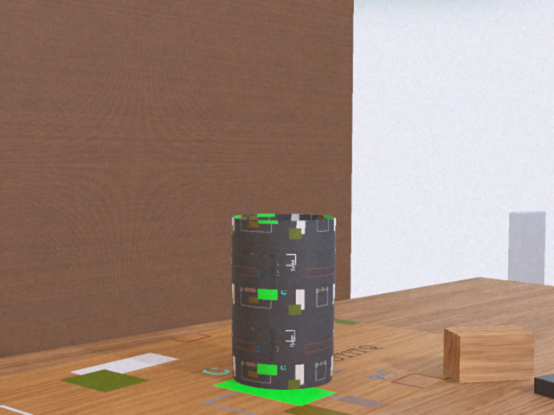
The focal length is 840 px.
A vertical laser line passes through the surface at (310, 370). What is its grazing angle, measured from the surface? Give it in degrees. 1°.
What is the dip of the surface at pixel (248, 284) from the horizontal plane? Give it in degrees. 90°.
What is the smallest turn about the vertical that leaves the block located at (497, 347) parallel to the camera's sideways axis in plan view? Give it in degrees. 11°.
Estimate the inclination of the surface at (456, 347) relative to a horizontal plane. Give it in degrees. 90°.
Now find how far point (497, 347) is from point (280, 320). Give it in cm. 18.7 centimeters.
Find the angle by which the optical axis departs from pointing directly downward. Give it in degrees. 87°.
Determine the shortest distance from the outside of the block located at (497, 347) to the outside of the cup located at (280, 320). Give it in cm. 9.8 centimeters.
